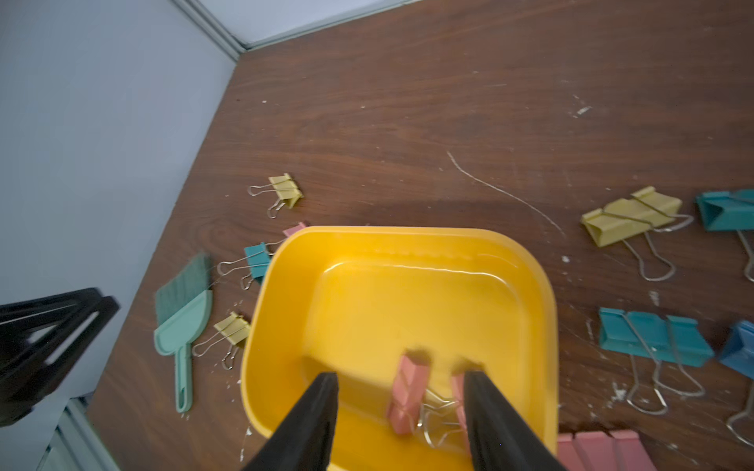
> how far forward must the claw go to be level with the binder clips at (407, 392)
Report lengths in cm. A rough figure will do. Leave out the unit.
8
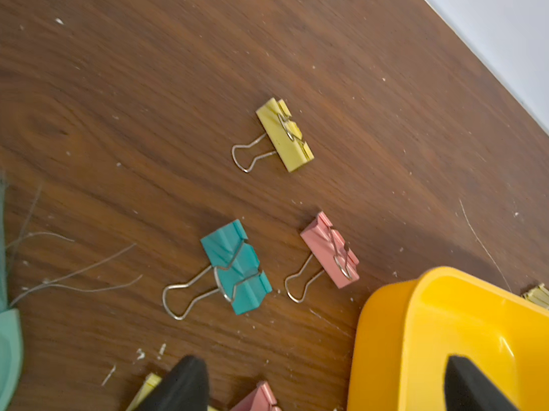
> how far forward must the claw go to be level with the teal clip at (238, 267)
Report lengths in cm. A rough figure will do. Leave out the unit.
10
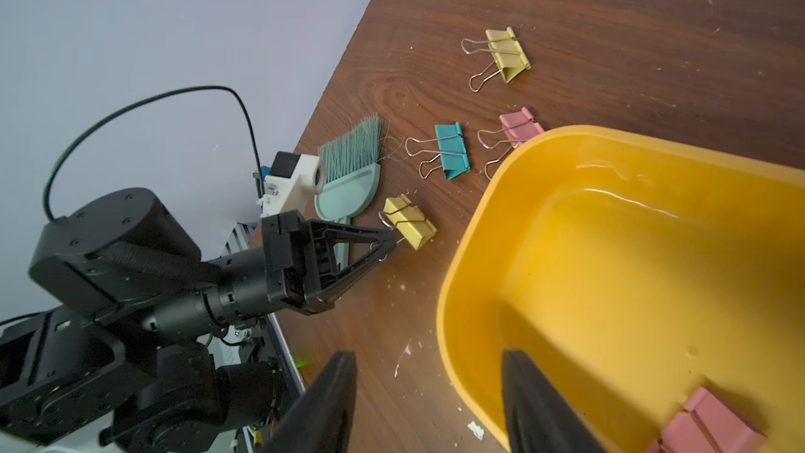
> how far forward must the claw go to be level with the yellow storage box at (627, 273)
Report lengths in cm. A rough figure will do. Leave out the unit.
10
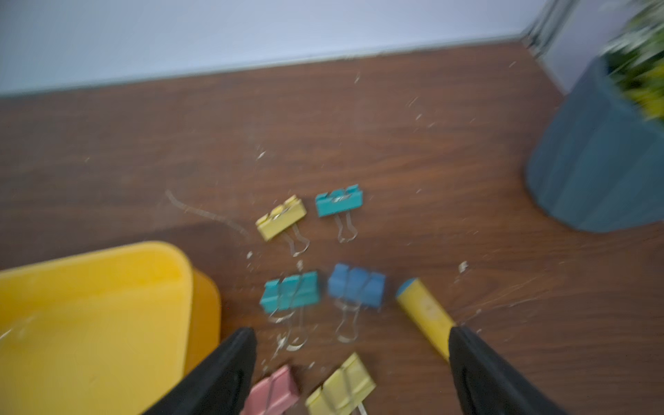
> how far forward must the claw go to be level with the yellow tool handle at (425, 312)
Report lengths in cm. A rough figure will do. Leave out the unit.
8
